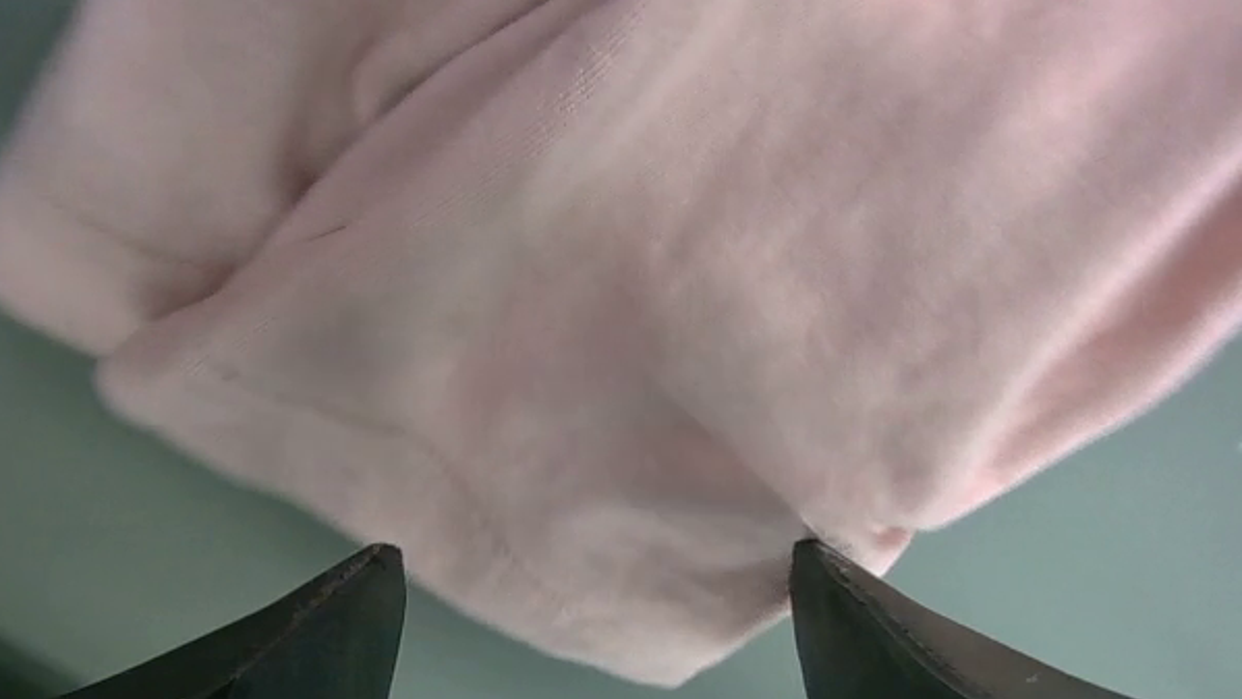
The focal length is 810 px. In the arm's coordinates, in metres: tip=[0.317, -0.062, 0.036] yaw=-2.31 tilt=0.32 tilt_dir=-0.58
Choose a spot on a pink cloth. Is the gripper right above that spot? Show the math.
Pink cloth: pixel (600, 283)
Where the gripper would land: (596, 547)
Offset right in the picture ≈ 0.002 m
Offset up in the picture ≈ 0.050 m
Picture right, in the arm's axes = (cos(yaw), sin(yaw)) = (cos(-2.31), sin(-2.31)) = (-0.674, -0.739)
Picture up, in the arm's axes = (-sin(yaw), cos(yaw)) = (0.739, -0.674)
Move = offset right × picture right + offset up × picture up = 0.002 × (-0.674, -0.739) + 0.050 × (0.739, -0.674) = (0.036, -0.035) m
Target = tip + move = (0.317, -0.062) + (0.036, -0.035) = (0.353, -0.097) m
Distance to move = √(0.036² + (-0.035)²) = 0.050 m
Lined up (within 0.02 m)? 0.050 ≥ 0.02, so no
